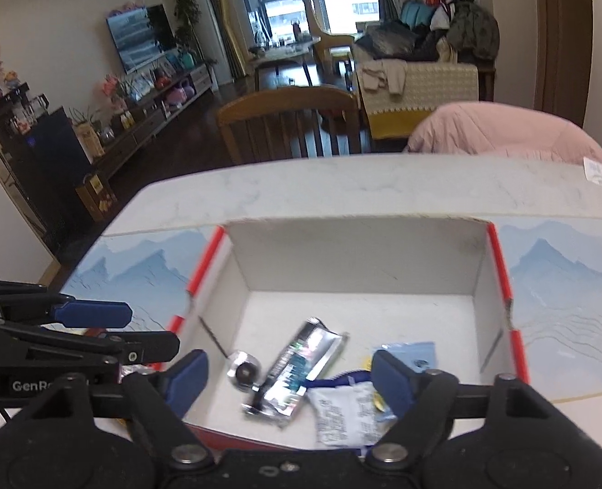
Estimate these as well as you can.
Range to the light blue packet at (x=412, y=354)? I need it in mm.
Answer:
Maybe 299 mm.
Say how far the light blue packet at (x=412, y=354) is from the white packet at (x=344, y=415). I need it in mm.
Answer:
88 mm or so.
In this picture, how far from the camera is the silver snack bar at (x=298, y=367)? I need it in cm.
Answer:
Roughly 30.9 cm from the viewpoint.
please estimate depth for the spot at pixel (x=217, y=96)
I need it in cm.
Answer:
Maybe 398.1 cm.
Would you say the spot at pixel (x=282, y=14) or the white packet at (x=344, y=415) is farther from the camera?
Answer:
The spot at pixel (x=282, y=14) sits farther back.
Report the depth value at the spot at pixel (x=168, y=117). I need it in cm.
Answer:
I'd say 322.1 cm.
